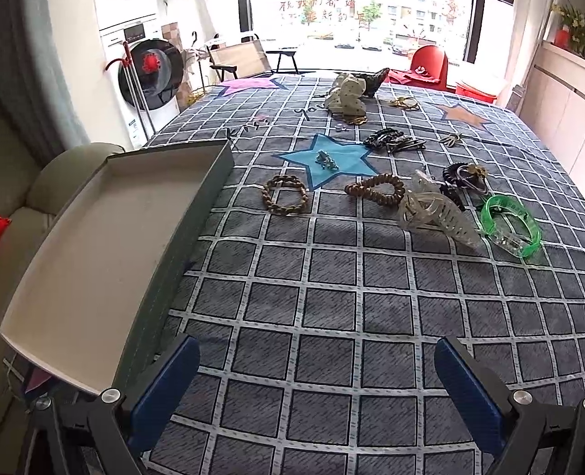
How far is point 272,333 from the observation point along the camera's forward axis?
188 mm

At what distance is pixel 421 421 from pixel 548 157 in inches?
21.57

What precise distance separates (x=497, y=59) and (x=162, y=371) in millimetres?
2460

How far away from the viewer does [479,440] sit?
54 mm

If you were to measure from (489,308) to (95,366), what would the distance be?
1.073ft

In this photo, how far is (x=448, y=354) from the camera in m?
0.09

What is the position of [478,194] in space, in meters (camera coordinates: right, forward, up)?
(0.216, 0.277, 0.055)

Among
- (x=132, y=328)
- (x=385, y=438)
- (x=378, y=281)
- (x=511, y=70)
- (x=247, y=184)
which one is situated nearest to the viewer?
(x=385, y=438)

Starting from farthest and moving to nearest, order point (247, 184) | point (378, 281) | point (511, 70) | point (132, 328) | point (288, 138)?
1. point (511, 70)
2. point (288, 138)
3. point (247, 184)
4. point (378, 281)
5. point (132, 328)

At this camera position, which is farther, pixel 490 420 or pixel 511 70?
pixel 511 70

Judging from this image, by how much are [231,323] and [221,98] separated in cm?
52.0

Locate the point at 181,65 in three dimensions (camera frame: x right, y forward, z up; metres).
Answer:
(-0.773, 1.555, 1.180)

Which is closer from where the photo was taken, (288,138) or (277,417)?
(277,417)

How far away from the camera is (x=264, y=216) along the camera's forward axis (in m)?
0.27

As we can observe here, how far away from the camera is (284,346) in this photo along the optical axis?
181 mm

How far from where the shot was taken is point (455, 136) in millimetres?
377

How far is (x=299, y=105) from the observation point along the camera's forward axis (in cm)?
47.0

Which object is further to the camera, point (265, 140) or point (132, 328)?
point (265, 140)

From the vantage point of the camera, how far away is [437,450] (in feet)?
0.39

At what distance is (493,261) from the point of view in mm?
213

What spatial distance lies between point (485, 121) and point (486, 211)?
363 millimetres

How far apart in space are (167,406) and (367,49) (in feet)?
7.90

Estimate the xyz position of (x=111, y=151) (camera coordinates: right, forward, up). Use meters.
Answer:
(-0.450, 0.568, 0.217)
